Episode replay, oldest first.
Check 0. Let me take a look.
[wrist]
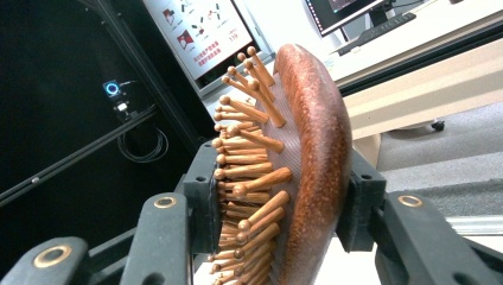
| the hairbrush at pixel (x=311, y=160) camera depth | 6.8 cm |
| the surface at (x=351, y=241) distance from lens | 8.4 cm |
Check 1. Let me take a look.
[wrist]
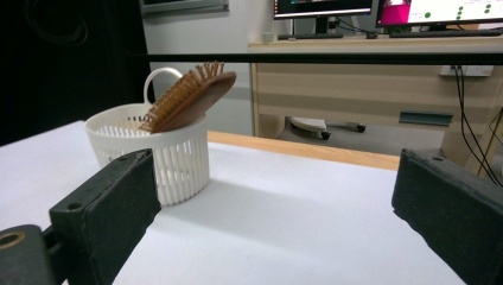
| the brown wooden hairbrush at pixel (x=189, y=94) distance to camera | 26.4 cm |
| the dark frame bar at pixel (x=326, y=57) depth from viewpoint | 103.4 cm |
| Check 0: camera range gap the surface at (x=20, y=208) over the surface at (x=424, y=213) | 93.4 cm |
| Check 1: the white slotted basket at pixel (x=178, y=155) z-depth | 30.3 cm |
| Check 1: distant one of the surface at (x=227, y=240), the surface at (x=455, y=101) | the surface at (x=455, y=101) |
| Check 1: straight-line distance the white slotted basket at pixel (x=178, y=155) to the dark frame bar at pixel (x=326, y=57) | 90.2 cm |
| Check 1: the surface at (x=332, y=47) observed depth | 123.3 cm |
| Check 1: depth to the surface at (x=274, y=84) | 149.1 cm |
